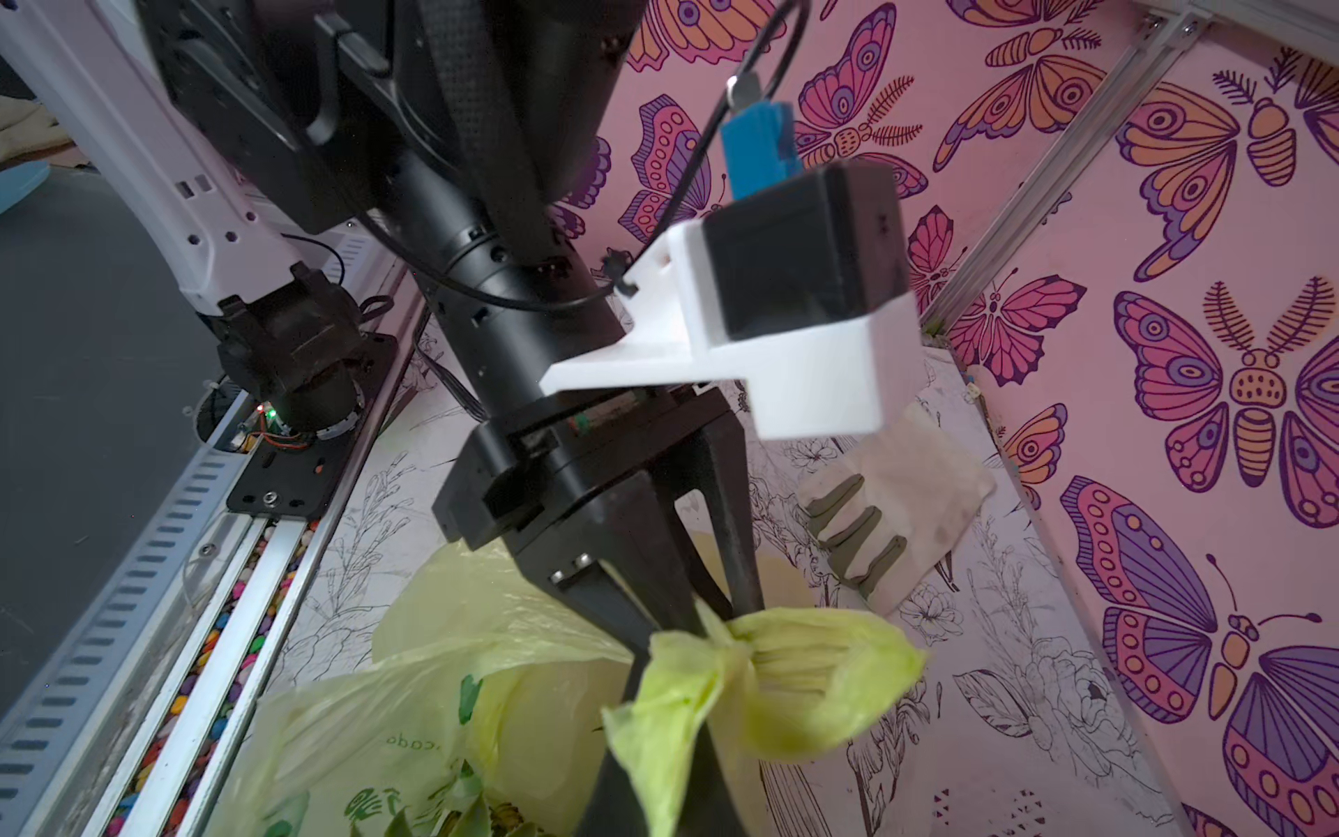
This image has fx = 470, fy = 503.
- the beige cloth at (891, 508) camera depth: 0.494 m
